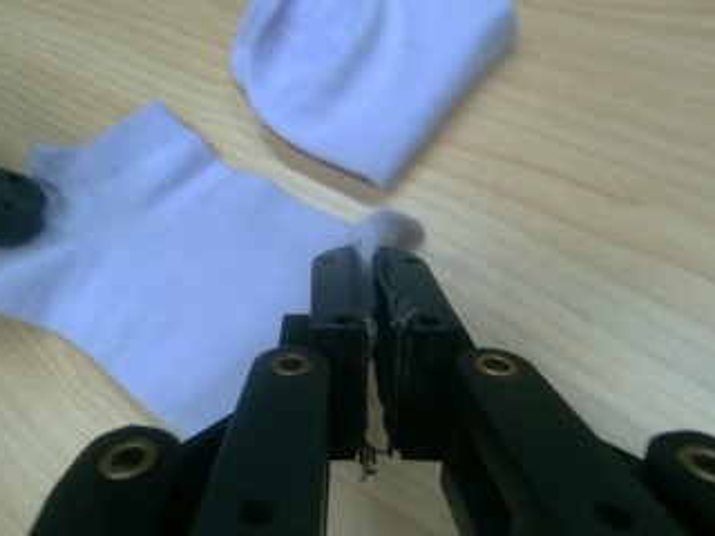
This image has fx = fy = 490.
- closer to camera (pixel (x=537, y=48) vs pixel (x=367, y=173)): pixel (x=367, y=173)
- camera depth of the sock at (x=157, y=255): 16.2 centimetres
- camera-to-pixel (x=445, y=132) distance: 17.6 centimetres
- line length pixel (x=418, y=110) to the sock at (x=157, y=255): 10.1 centimetres
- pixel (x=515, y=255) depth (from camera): 15.4 centimetres
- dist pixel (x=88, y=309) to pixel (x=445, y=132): 13.9 centimetres
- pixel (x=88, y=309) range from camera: 15.7 centimetres
